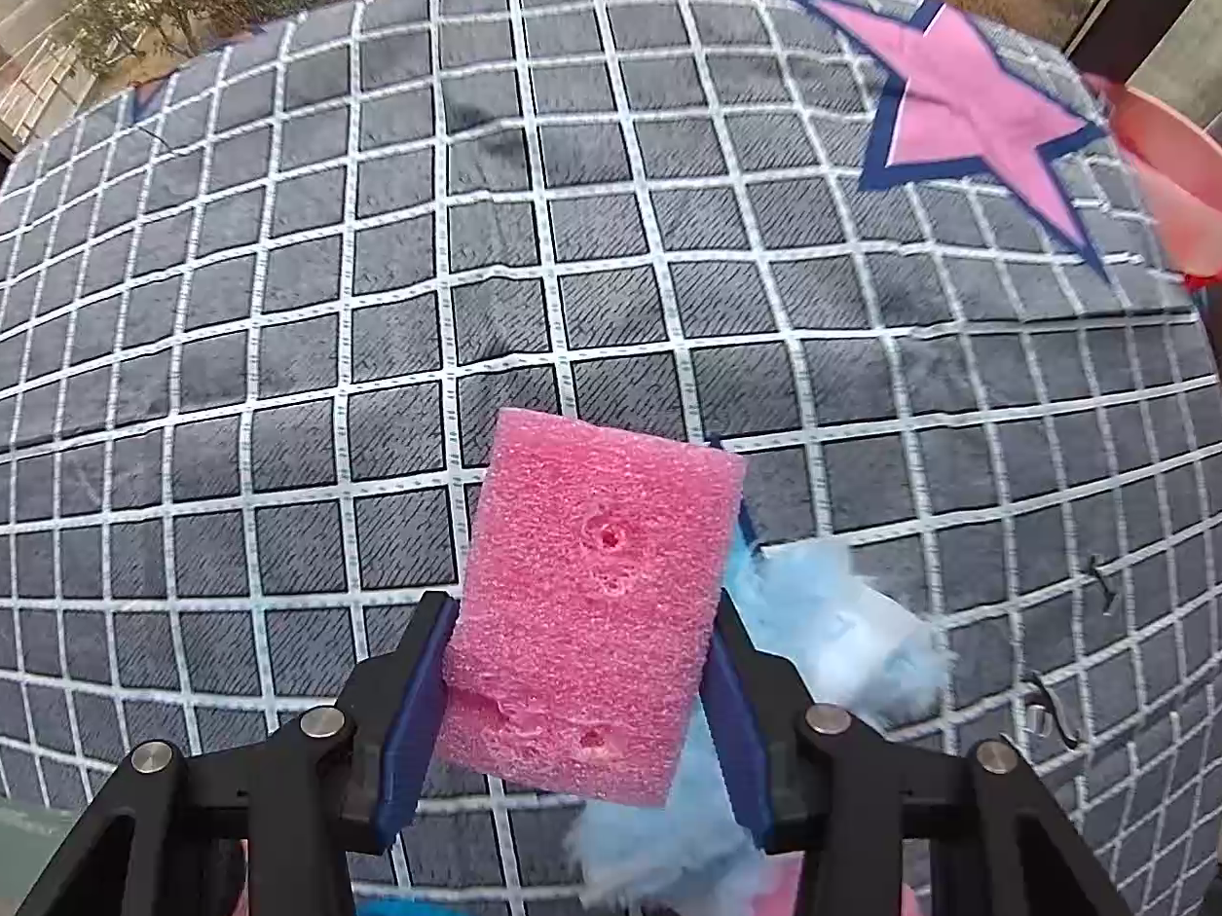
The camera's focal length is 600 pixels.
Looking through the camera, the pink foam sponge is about 103 mm away.
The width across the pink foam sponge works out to 45 mm.
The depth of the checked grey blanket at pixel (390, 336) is 263 mm.
